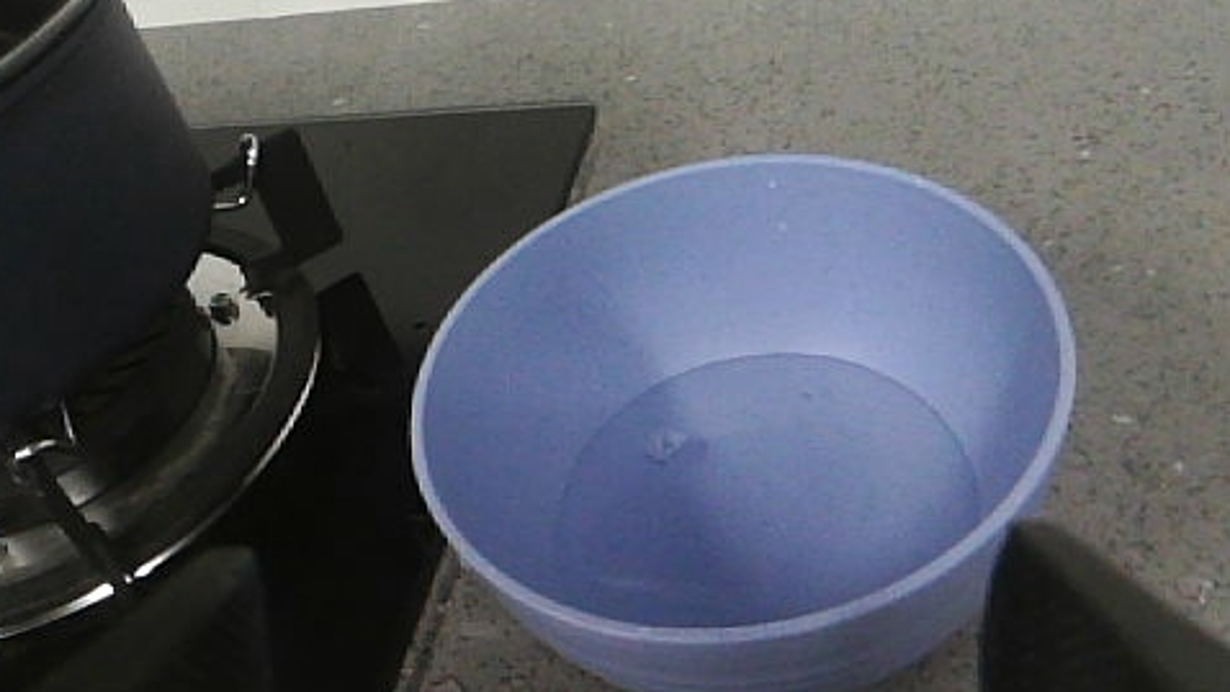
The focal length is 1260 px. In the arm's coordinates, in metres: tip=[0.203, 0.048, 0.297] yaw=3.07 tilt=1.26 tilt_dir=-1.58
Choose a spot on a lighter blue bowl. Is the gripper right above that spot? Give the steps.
Lighter blue bowl: at (750, 415)
Going straight down, the gripper lands: below the image
Error right in the image ≈ 0.002 m
Error up in the image ≈ 0.177 m
Image right, in the arm's axes = (cos(yaw), sin(yaw)) = (cos(3.07), sin(3.07)) = (-0.997, 0.072)
Image up, in the arm's axes = (-sin(yaw), cos(yaw)) = (-0.072, -0.997)
Move = error right × image right + error up × image up = 0.002 × (-0.997, 0.072) + 0.177 × (-0.072, -0.997) = (-0.015, -0.176) m
New position = tip + move = (0.203, 0.048) + (-0.015, -0.176) = (0.188, -0.128) m
Distance to move = √((-0.015)² + (-0.176)²) = 0.177 m
Lined up (within 0.02 m)? 0.177 ≥ 0.02, so no
